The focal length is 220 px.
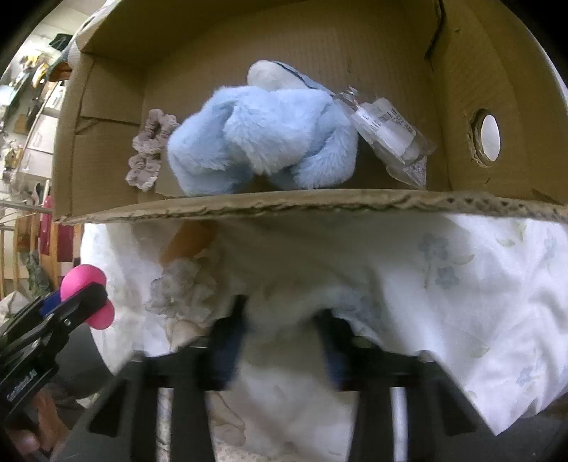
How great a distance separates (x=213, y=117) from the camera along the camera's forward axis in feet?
0.213

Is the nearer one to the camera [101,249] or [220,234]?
[220,234]

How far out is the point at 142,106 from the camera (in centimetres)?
17.2

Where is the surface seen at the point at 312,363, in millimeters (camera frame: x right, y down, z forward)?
(18, 70, 117)

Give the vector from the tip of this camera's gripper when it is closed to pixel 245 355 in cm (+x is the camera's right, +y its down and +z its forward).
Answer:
(-2.6, 3.7, 0.4)

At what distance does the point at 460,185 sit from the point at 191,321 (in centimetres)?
19.6

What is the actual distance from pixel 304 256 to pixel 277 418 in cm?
11.7

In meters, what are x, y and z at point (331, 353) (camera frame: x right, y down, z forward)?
(0.019, 0.042, 0.078)

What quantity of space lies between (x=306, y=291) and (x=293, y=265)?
1.7cm

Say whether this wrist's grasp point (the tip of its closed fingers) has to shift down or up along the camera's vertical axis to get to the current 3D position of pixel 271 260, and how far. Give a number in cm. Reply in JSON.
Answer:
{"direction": "up", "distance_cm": 2.8}

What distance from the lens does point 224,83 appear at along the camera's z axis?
0.134 m

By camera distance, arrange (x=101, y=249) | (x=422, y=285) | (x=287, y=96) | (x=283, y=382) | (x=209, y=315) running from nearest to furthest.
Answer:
1. (x=287, y=96)
2. (x=422, y=285)
3. (x=283, y=382)
4. (x=209, y=315)
5. (x=101, y=249)

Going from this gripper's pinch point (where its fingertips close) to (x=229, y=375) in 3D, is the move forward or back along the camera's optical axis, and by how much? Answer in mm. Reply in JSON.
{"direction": "back", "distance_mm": 61}

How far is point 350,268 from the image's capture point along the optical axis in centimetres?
10.9

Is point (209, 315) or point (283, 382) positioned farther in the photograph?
point (209, 315)

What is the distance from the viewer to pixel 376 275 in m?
0.103

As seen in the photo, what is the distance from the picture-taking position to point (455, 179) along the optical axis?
0.283 ft

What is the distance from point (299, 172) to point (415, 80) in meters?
0.107

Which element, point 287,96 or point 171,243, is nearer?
point 287,96

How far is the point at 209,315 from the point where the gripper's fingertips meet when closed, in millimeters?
55

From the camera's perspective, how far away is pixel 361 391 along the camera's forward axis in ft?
0.178

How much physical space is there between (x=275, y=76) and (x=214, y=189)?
2.48 inches

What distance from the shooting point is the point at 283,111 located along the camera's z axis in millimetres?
62

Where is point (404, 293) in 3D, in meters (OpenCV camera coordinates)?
(0.062, 0.024, 0.096)

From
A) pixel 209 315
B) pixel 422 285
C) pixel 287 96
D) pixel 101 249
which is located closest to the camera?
pixel 287 96

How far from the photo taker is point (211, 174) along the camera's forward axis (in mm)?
80
